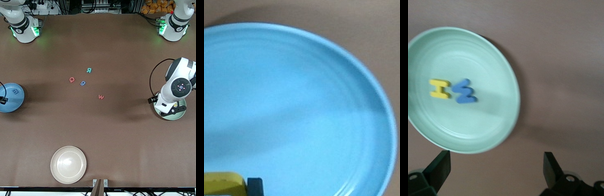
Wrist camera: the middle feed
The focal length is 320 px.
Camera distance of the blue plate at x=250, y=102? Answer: It's 21.7 cm away.
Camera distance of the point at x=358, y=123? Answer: It's 23.5 cm away.
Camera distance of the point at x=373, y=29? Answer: It's 21.3 cm away.
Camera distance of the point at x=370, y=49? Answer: It's 21.9 cm away.
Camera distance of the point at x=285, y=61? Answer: It's 20.6 cm away.
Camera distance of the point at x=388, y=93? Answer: It's 23.8 cm away.
